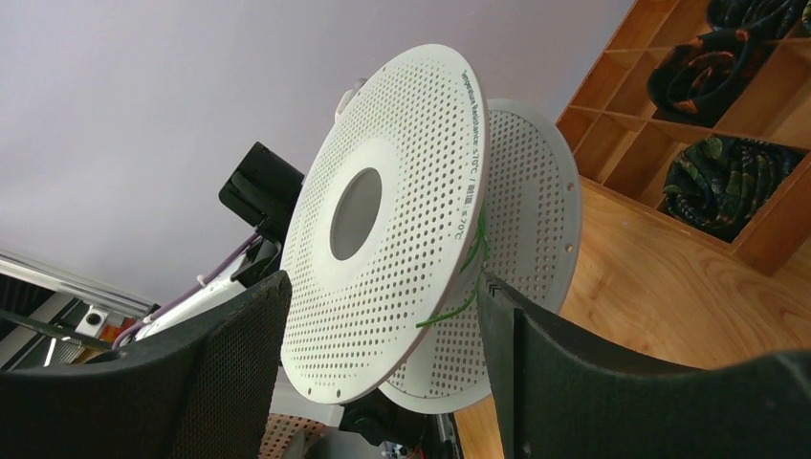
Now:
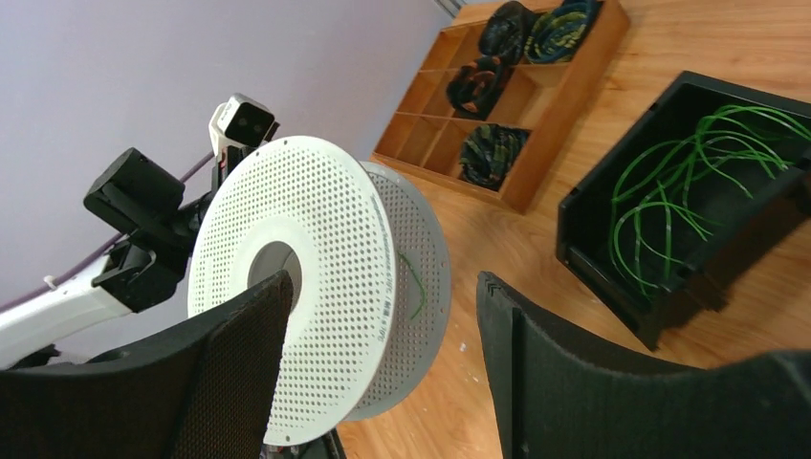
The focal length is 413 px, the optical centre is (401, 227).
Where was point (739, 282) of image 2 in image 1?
out of view
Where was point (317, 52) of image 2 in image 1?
[476, 36]
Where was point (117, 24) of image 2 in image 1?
[279, 27]
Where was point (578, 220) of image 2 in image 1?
out of view
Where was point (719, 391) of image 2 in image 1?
on the gripper
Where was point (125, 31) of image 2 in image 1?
[286, 33]
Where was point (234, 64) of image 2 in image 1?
[387, 57]
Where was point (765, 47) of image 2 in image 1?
out of view
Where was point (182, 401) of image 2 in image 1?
on the gripper
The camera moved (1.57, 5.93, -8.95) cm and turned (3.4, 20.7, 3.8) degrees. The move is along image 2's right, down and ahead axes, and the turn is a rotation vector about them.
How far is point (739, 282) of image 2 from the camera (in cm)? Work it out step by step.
Match in image 1: out of view, so can't triangulate
Depth by eye: about 30.5 cm
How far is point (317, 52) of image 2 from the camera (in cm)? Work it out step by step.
Match in image 1: (476, 36)
Lens distortion: small
Without the rotation = (476, 36) rotated by (-3.4, -20.7, -3.8) degrees = (313, 65)
Shift in y = 65 - 52 = 13 px
Pixels from centre = 65 - 227 = -162 px
Depth = (focal length * move down - pixels from centre * move ahead) / shift = (413 * 5.93 - (-162) * (-8.95)) / 13 = (2449.09 - 1449.9) / 13 = 999.19 / 13 = 76.9 cm
